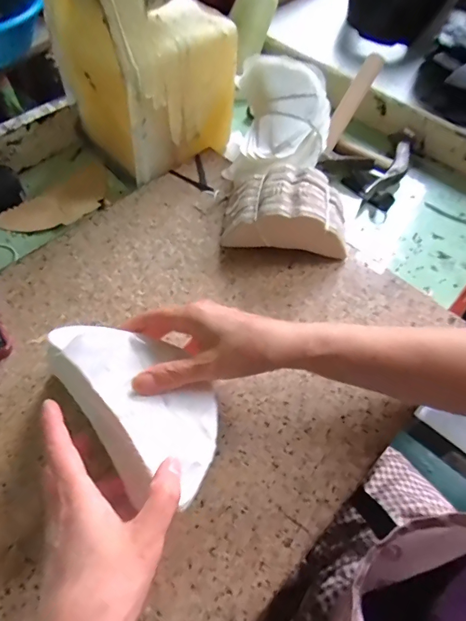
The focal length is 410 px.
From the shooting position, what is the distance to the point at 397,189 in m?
0.569

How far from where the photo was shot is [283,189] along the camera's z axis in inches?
16.35

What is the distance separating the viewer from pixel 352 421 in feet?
1.177

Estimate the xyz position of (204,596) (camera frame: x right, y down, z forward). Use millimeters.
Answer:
(-20, 200, 286)

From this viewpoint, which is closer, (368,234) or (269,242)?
(269,242)

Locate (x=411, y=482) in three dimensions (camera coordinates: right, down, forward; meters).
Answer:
(0.228, 0.220, 0.521)

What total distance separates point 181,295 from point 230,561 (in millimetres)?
237

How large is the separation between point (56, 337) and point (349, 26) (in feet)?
2.492

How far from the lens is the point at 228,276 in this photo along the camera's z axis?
0.436 meters

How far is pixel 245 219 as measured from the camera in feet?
1.385

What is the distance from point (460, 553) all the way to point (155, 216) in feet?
1.359

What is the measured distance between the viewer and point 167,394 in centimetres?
29.6

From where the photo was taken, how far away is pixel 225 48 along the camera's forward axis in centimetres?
47.4

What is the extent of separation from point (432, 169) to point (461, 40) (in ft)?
0.680

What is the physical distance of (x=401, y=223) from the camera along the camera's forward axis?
52.3cm

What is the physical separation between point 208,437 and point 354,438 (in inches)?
5.55

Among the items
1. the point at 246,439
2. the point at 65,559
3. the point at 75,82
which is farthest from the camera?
the point at 75,82

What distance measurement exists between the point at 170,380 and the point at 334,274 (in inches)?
9.24

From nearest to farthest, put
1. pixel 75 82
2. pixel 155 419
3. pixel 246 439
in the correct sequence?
pixel 155 419 < pixel 246 439 < pixel 75 82

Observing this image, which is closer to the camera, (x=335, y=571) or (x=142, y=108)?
(x=335, y=571)

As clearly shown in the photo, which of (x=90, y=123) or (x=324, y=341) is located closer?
(x=324, y=341)

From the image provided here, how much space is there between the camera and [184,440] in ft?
0.904

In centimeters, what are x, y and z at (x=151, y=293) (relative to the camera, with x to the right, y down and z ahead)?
(-8.3, -1.7, 41.7)
